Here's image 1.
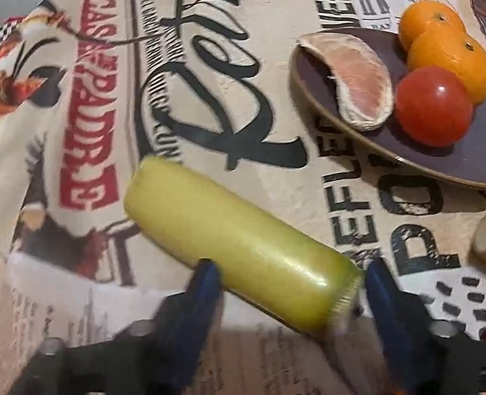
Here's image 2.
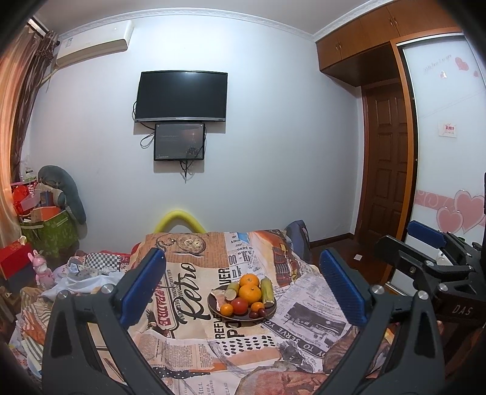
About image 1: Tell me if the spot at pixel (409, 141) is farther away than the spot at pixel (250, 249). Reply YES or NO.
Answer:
YES.
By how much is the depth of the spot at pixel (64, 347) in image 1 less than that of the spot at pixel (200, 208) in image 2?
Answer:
1.448 m.
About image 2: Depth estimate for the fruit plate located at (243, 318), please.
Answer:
0.400 m.
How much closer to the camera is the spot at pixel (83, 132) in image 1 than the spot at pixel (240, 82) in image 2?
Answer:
1.224 m.
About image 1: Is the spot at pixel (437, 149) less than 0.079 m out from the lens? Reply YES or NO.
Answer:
NO.
